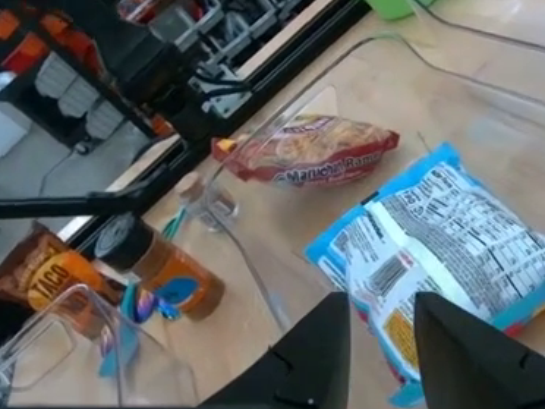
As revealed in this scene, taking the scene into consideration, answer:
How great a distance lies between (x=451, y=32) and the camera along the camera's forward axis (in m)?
0.470

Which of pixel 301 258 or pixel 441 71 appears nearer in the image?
pixel 301 258

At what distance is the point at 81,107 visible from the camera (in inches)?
104.34

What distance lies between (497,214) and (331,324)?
197 mm

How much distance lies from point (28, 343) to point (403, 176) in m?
0.542

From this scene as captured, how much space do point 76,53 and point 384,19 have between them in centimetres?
225.9

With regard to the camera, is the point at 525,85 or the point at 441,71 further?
the point at 441,71

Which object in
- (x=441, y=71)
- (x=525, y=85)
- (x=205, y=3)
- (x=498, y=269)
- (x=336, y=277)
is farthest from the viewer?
(x=205, y=3)

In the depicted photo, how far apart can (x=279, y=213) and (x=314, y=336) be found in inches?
14.99

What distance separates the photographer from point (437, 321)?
8.3 centimetres

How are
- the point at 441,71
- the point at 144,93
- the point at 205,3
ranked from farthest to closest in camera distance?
the point at 205,3
the point at 144,93
the point at 441,71

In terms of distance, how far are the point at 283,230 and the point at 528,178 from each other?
215mm

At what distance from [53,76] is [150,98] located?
2.249m

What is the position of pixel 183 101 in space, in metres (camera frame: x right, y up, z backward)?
(-0.108, 0.128, -0.619)

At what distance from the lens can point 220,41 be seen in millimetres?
2184

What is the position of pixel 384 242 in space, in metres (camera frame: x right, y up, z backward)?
(0.071, -0.024, -0.292)

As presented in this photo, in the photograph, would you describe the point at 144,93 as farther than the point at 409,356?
Yes

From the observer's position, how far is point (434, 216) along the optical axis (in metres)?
0.282

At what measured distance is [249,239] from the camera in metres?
0.463

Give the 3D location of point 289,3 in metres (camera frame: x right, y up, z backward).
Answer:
(0.083, 0.899, -2.175)

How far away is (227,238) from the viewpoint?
49.0 cm

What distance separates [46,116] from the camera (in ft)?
12.598

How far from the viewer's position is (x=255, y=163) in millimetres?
393
